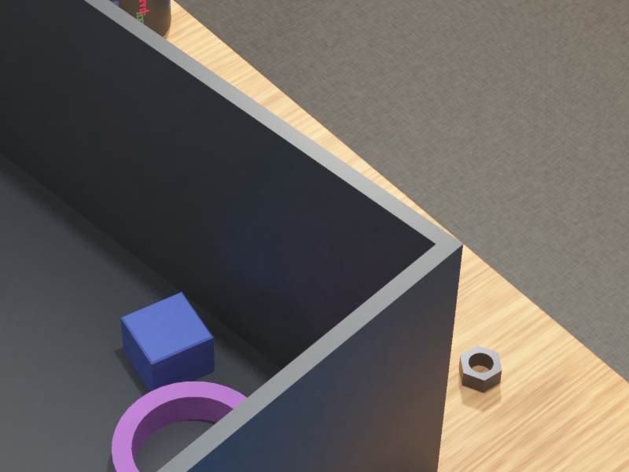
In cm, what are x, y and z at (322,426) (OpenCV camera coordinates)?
(0.5, 10.4, 103.8)

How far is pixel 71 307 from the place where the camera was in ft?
4.246

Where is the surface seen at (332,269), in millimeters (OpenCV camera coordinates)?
(11, 20, 1142)

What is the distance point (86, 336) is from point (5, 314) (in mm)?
59

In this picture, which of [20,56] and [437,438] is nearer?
[437,438]

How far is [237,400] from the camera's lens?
1214 mm

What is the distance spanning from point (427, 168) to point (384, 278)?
1614 mm

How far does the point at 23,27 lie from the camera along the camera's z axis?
125.6 cm

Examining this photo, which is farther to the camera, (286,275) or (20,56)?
(20,56)

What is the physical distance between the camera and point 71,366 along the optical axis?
1.260 metres

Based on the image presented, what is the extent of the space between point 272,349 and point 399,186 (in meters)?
1.447

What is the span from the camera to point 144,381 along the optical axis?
1251mm

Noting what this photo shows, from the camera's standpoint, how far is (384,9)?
2.938m

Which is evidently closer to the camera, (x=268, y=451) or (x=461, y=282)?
(x=268, y=451)

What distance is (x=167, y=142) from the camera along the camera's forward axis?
120.2 centimetres

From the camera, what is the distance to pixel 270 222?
3.822 feet

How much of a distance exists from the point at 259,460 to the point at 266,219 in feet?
0.685
